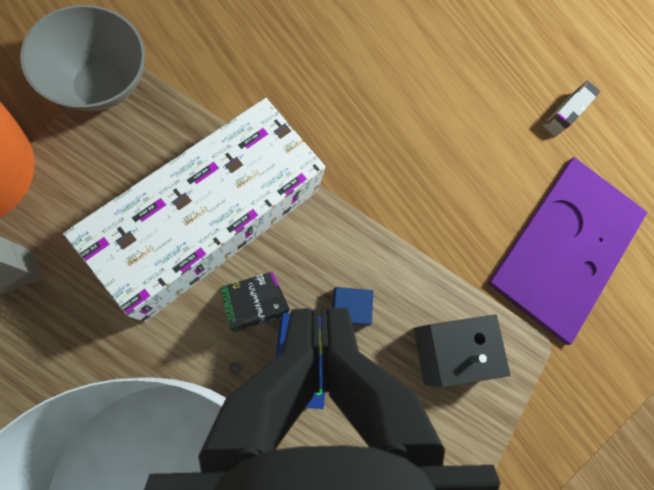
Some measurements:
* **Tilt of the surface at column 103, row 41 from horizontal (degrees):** 58 degrees
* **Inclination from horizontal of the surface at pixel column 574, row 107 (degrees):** 0 degrees
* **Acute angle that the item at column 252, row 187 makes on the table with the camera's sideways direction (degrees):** 40 degrees
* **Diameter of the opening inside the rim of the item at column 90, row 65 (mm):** 98 mm
